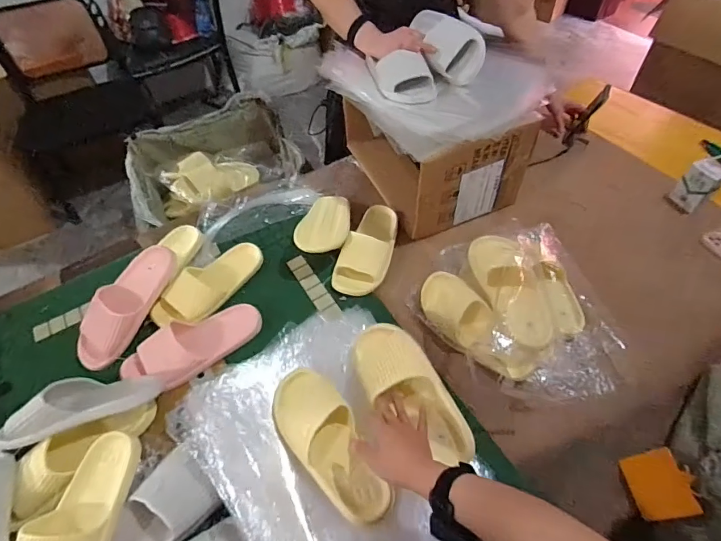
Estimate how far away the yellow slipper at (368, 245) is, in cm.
95.4
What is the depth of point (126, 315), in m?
0.811
